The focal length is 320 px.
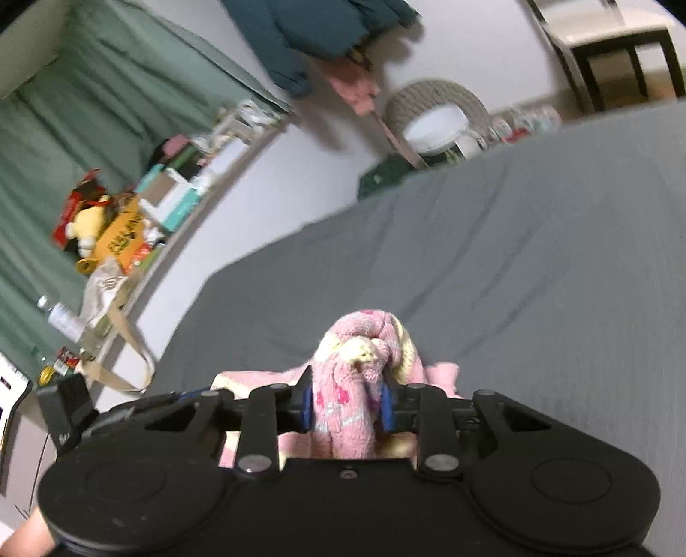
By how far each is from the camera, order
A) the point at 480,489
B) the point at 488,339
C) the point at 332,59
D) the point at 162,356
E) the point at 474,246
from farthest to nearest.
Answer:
the point at 332,59 > the point at 162,356 > the point at 474,246 > the point at 488,339 > the point at 480,489

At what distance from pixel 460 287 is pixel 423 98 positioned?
1.32 meters

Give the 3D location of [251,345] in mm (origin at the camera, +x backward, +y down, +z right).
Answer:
(-399, 63, -127)

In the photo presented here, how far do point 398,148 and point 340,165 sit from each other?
26.2 centimetres

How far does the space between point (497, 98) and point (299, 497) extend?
1.52 m

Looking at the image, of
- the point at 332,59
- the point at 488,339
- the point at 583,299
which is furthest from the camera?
the point at 332,59

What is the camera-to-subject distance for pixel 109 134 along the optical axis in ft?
3.41

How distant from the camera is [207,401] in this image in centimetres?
8.0

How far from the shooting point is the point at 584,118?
821 millimetres

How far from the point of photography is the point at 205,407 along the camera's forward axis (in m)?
0.08

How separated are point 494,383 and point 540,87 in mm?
1401

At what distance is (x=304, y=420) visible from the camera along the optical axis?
0.09 m

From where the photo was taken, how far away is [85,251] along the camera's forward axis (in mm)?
850

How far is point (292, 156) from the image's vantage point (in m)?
1.10

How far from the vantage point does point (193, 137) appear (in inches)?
45.89

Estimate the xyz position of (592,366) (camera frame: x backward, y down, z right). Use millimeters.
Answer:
(-131, 37, 130)

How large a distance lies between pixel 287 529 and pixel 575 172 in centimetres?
29.8

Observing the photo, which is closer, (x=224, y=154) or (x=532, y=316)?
(x=532, y=316)

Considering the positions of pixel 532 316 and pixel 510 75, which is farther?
pixel 510 75

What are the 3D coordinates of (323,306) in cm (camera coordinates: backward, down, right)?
(-33.9, 1.0, -2.7)

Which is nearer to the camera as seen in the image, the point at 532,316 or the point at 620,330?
the point at 620,330

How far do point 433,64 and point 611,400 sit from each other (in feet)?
4.64

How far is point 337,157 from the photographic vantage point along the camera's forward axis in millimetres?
1273
